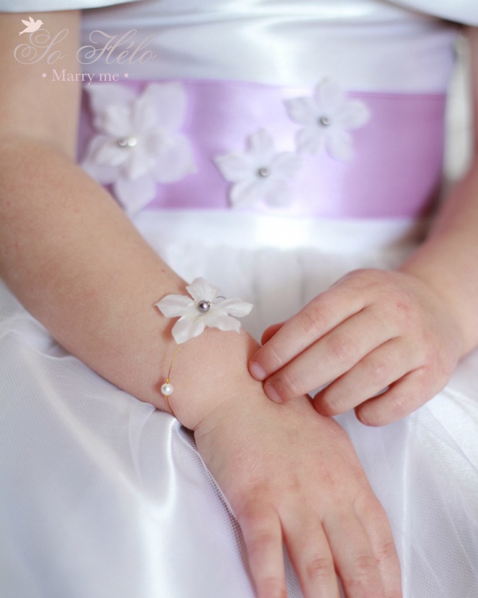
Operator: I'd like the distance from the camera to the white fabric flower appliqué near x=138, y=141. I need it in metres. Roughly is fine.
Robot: 0.44
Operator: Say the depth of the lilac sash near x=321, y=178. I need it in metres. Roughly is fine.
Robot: 0.45
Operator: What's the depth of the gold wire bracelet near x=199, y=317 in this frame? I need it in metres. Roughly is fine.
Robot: 0.35
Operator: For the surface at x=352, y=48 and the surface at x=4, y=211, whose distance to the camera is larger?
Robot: surface at x=352, y=48
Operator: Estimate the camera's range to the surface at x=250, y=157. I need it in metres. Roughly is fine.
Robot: 0.44
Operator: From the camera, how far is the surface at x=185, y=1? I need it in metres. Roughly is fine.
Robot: 0.43
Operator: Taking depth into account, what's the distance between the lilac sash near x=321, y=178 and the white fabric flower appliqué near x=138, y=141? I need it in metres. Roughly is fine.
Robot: 0.09
